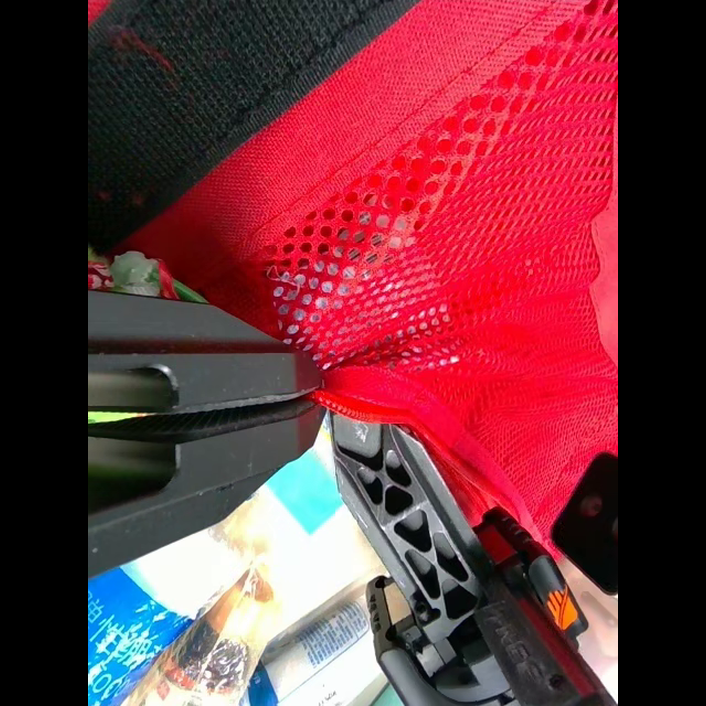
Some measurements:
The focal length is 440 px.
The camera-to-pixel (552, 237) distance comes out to 15.2 centimeters.
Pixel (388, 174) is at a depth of 10.2 centimeters.
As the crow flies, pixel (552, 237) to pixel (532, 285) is 1.8 centimeters.
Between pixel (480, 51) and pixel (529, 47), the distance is 1.5 centimeters.
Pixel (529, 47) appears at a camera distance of 10.2 centimeters.
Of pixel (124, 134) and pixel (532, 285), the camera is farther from pixel (532, 285).
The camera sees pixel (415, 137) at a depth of 9.9 centimeters.
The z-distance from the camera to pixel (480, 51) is 9.7 centimeters.
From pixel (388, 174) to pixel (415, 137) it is 1.0 centimeters.
